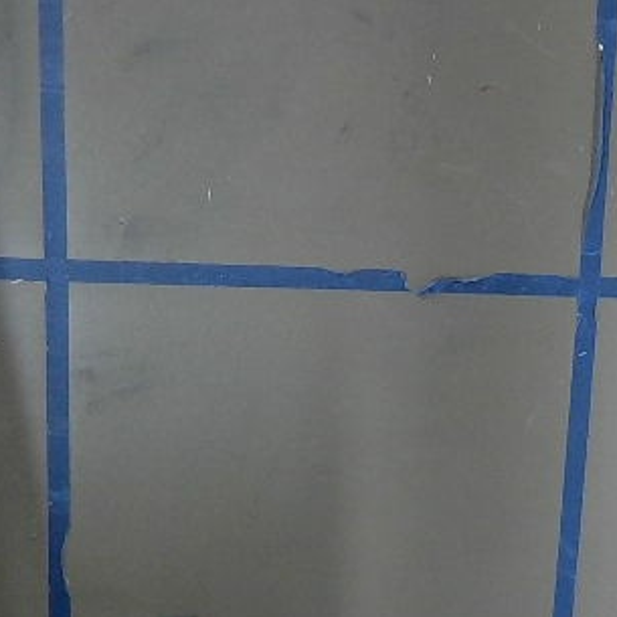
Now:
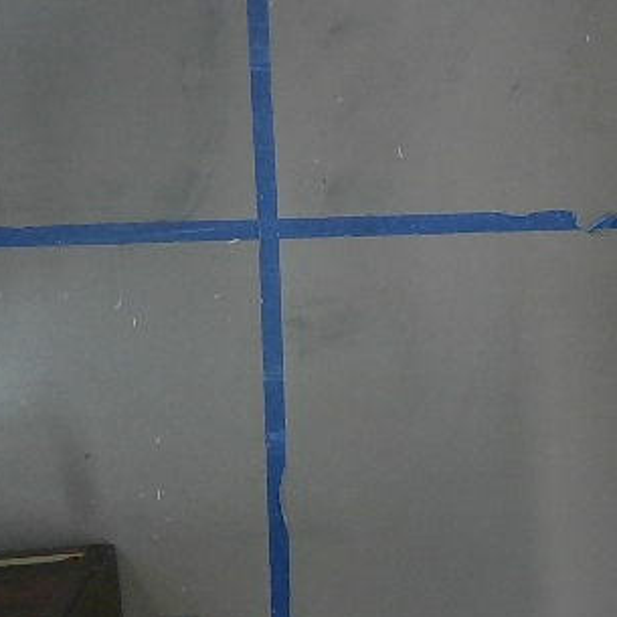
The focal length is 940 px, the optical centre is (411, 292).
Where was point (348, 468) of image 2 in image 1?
[139, 533]
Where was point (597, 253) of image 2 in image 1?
[428, 319]
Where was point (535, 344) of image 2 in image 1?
[352, 413]
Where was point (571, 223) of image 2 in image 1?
[399, 284]
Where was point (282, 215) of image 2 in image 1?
[72, 255]
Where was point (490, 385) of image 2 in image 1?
[300, 454]
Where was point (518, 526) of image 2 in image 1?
[325, 605]
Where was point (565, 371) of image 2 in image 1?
[384, 443]
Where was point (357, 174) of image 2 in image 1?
[159, 216]
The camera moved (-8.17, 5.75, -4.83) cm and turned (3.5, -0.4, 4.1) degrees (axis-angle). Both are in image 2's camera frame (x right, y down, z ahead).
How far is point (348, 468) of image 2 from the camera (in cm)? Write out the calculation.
Match in image 1: (139, 533)
Lens distortion: small
With the camera's turn undone = (139, 533) rotated by (-3.5, 0.4, -4.1) degrees = (161, 614)
Disparity in x = 161 - 348 = -187 px
Pixels from centre = 161 - 411 = -250 px
Depth = (focal length · move right - pixels from centre · move ahead) / disparity = (940 · (-8.17) - (-250) · (-4.83)) / (-187) = (-7679.8 - 1207.5) / (-187) = -8887.3 / (-187) = 47.5 cm
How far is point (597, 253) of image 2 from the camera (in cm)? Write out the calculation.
Match in image 1: (428, 319)
Lens distortion: small
With the camera's turn undone = (428, 319) rotated by (-3.5, 0.4, -4.1) degrees = (439, 375)
Disparity in x = 439 - 597 = -158 px
Pixels from centre = 439 - 411 = 28 px
Depth = (focal length · move right - pixels from centre · move ahead) / disparity = (940 · (-8.17) - 28 · (-4.83)) / (-158) = (-7679.8 - (-135.24)) / (-158) = -7544.56 / (-158) = 47.8 cm
